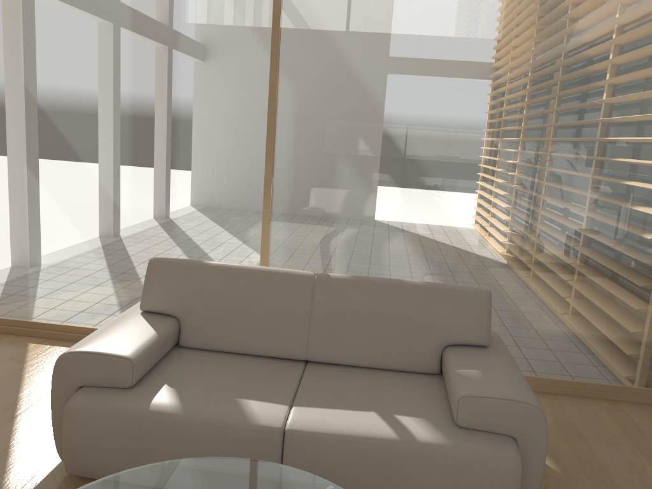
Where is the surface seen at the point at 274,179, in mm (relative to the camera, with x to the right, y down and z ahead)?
(-331, -412, 3600)

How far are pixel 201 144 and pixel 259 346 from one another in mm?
1493

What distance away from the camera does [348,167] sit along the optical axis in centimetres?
354

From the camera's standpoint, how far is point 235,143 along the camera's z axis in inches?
142

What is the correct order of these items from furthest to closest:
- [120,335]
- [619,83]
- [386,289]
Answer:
[619,83]
[386,289]
[120,335]

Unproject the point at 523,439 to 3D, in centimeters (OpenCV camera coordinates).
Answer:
(79, 77, 224)

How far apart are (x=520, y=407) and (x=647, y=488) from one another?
40.8 inches

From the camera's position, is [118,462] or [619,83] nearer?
[118,462]

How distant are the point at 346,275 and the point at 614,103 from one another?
1.92 meters

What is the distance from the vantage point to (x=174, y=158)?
367cm

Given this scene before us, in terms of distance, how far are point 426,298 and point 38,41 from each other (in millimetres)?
2939

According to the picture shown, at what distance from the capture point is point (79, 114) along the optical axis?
368 cm

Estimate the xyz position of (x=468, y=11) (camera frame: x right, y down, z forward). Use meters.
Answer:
(0.83, -1.36, 3.30)

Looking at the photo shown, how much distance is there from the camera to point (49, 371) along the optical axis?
346 cm

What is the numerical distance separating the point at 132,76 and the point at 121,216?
916 mm

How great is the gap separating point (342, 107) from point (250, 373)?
68.2 inches

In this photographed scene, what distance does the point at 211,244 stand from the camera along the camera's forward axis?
375 cm

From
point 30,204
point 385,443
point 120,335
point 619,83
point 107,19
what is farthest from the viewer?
point 30,204

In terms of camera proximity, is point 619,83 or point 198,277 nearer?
point 198,277

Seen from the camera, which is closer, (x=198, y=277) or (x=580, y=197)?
(x=198, y=277)

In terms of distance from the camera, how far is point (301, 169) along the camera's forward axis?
141 inches

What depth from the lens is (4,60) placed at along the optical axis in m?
3.67

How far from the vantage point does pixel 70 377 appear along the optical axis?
240 cm
